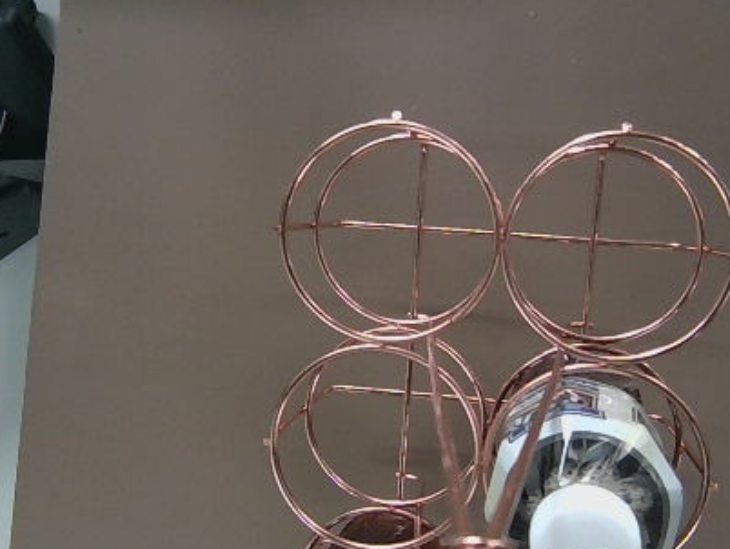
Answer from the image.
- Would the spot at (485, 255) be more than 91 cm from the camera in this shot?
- nope
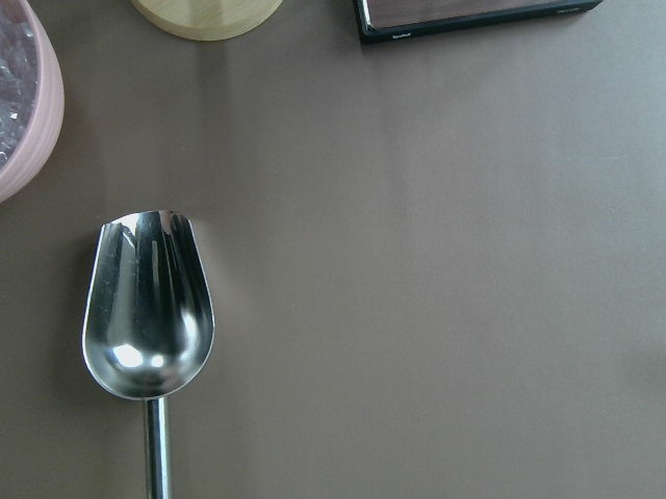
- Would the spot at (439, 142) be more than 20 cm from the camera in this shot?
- yep
